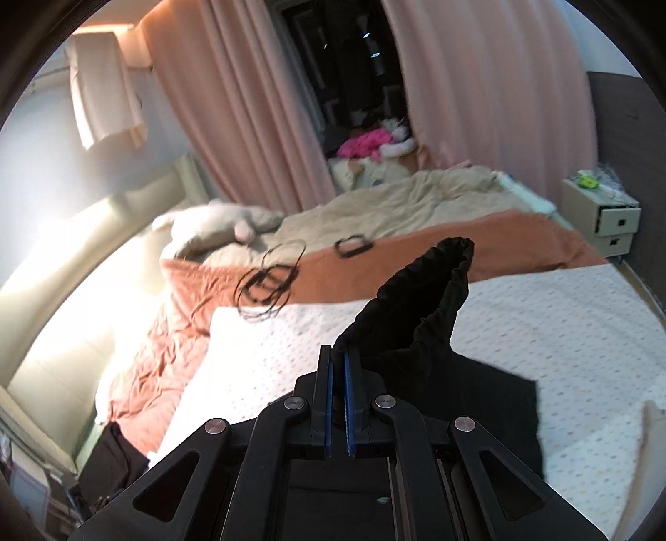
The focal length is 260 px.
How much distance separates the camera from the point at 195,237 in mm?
895

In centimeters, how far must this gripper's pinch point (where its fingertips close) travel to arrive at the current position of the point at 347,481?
39.5

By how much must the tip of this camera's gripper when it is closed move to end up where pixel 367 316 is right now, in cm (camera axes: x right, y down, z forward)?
(1.6, -2.1, 0.6)

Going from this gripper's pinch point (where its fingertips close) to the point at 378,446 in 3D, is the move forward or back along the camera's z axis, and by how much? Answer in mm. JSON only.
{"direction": "back", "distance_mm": 64}

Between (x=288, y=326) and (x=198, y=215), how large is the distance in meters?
0.659

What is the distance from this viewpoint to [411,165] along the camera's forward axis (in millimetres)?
1271

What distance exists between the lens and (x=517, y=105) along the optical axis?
845 millimetres

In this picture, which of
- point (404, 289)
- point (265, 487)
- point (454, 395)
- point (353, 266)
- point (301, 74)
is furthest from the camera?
point (301, 74)

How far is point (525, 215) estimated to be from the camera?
659 millimetres

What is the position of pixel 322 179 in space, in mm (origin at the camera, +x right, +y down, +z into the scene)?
(-70, -593, 1343)

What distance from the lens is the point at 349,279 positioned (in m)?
0.754

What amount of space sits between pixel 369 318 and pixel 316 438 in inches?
3.00

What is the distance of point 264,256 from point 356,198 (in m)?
0.492

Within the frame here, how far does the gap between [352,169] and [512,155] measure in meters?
0.948

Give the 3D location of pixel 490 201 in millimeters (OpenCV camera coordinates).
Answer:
(565, -309, 775)

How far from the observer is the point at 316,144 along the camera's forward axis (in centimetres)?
123.1

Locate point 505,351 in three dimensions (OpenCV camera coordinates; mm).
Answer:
(373, 142, 459)

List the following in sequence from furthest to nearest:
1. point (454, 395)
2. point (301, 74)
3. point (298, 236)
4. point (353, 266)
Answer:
point (301, 74), point (298, 236), point (353, 266), point (454, 395)

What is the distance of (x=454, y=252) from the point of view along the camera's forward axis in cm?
14.6

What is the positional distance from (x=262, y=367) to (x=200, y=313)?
1.076 ft

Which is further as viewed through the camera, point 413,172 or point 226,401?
point 413,172

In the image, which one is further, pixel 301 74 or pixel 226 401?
pixel 301 74

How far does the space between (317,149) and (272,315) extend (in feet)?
3.140

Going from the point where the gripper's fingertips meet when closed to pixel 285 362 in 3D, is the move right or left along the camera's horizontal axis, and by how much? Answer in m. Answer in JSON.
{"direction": "left", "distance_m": 0.136}

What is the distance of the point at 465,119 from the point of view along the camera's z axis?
0.987m

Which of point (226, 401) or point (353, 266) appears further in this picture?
point (353, 266)

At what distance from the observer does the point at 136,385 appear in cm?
64.3
